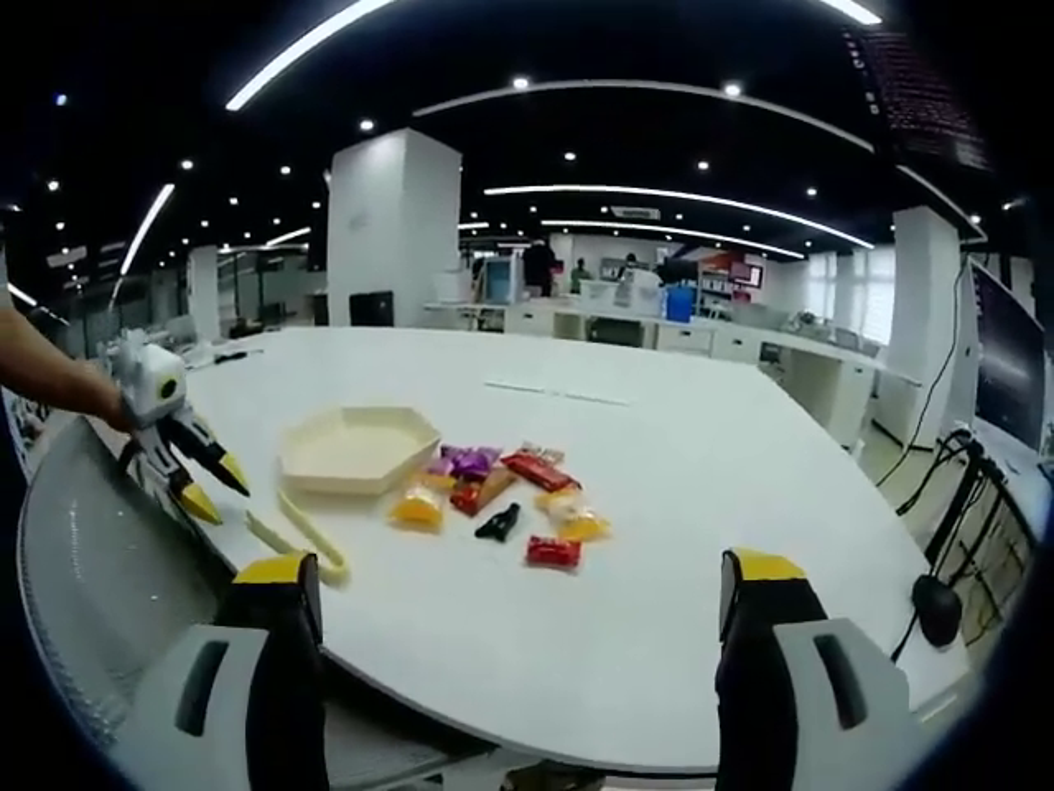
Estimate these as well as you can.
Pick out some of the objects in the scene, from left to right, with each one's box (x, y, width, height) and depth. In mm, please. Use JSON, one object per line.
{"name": "beige hexagonal tray", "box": [280, 407, 160, 87], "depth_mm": 416}
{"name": "yellow candy packet", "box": [389, 473, 66, 61], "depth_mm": 304}
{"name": "purple candy packet", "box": [453, 447, 48, 34], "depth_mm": 372}
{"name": "red candy packet", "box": [502, 450, 76, 43], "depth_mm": 387}
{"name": "red candy packet", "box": [525, 536, 56, 34], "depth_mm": 262}
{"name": "yellow candy packet", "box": [535, 486, 74, 56], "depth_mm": 302}
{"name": "black monitor", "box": [655, 259, 43, 26], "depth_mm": 4962}

